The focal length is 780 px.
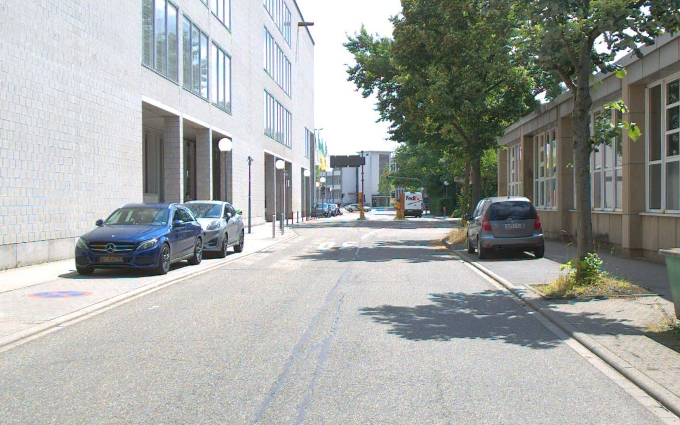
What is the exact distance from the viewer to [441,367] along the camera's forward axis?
24.2 ft

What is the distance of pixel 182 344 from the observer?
8865mm

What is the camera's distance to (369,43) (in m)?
57.0

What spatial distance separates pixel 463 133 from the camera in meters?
27.4

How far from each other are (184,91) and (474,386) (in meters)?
28.2

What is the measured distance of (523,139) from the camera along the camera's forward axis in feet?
114

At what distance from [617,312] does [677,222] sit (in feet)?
26.3

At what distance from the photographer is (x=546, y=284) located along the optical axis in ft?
43.9

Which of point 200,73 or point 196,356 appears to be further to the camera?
point 200,73

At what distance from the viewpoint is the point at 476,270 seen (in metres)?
17.5

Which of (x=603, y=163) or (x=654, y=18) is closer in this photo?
(x=654, y=18)

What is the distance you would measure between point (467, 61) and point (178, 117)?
12.6m

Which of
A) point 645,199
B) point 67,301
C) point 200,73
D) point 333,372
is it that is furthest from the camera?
point 200,73

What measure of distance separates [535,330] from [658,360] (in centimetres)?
217

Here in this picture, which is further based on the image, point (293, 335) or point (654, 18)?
point (654, 18)

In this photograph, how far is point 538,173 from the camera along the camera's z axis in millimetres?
33572

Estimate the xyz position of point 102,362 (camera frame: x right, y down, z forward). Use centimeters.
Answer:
(-233, 141, 793)

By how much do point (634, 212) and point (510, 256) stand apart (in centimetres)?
348

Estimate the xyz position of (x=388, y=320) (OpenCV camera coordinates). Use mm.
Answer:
(643, 1347, 10268)

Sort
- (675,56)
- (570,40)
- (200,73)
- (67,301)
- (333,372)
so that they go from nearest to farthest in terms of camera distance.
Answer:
1. (333,372)
2. (570,40)
3. (67,301)
4. (675,56)
5. (200,73)

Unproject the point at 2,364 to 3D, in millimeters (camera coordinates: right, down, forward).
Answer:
(-3343, 1436, 8045)

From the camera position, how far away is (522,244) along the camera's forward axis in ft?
66.7

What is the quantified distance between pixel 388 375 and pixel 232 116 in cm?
3731
